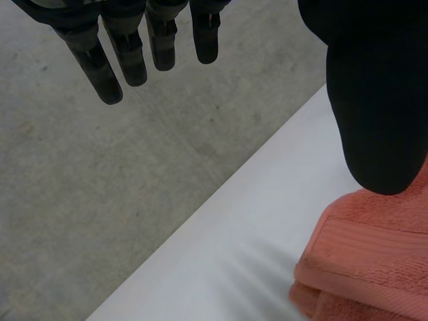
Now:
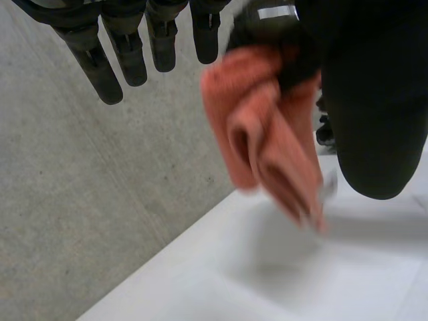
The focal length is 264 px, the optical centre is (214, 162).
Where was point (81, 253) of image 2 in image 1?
[146, 197]
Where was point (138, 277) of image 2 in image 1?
[199, 213]
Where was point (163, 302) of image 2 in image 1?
[225, 226]
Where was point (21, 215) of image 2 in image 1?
[89, 167]
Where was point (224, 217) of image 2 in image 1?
[275, 148]
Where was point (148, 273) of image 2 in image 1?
[209, 209]
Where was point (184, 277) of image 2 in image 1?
[242, 204]
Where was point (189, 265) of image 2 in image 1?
[246, 194]
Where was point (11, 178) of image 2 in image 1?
[75, 135]
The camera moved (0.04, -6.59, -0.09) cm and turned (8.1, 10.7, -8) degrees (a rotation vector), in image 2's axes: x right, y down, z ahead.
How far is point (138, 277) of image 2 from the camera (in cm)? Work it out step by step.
Match in image 1: (199, 213)
Lens distortion: small
Corrected for the turn = (199, 213) rotated by (-8.1, -10.7, 8) degrees = (137, 249)
Disparity in y = 249 − 277 = -28 px
Pixels from centre = 249 − 162 = 87 px
Depth = (focal length × move down − pixels from centre × move ahead) ÷ disparity = (264 × (-6.59) − 87 × (-0.09)) ÷ (-28) = (-1739.76 − (-7.83)) ÷ (-28) = -1731.93 ÷ (-28) = 61.9 cm
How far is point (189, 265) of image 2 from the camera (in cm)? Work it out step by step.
Match in image 1: (246, 194)
Lens distortion: small
Corrected for the turn = (246, 194) rotated by (-8.1, -10.7, 8) degrees = (189, 233)
Disparity in y = 233 − 265 = -32 px
Pixels from centre = 233 − 162 = 71 px
Depth = (focal length × move down − pixels from centre × move ahead) ÷ disparity = (264 × (-6.59) − 71 × (-0.09)) ÷ (-32) = (-1739.76 − (-6.39)) ÷ (-32) = -1733.37 ÷ (-32) = 54.2 cm
